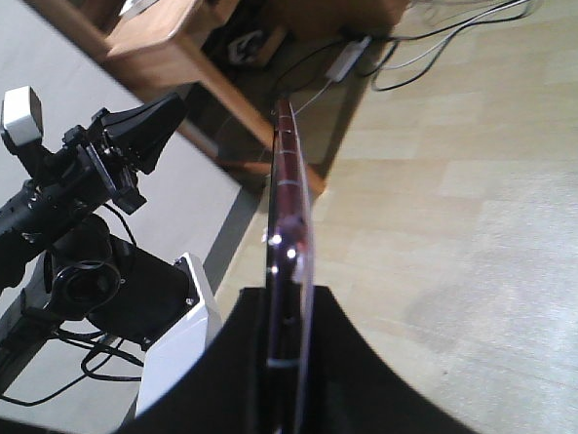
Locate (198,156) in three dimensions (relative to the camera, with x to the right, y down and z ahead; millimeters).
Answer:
(-320, -214, 1688)

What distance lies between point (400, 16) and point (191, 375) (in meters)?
2.04

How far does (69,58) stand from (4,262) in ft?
3.50

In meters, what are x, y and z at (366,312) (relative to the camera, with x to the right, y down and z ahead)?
(0.212, 0.263, 1.338)

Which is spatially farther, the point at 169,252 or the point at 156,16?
the point at 169,252

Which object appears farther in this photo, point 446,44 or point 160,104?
point 446,44

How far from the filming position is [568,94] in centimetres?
128.9

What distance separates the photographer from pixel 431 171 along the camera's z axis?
4.734 ft

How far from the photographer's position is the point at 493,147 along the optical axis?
135.1 centimetres

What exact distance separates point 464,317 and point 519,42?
0.88 m

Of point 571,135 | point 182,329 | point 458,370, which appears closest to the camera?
point 182,329

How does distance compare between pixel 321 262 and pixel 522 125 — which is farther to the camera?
pixel 321 262

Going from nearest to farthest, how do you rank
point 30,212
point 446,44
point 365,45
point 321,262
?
1. point 30,212
2. point 321,262
3. point 446,44
4. point 365,45

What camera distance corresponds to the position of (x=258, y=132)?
1429 mm

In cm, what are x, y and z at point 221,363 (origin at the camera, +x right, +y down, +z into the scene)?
(-1.1, 2.5, 8.2)

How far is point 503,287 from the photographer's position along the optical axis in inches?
45.12

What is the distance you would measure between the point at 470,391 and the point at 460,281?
0.860ft

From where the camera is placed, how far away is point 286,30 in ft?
7.29

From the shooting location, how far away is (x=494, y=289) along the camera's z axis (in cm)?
115.6

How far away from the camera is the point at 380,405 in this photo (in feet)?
0.23

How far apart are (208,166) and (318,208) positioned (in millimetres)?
428

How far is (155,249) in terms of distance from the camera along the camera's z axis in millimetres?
1604

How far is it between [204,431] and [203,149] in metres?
1.76
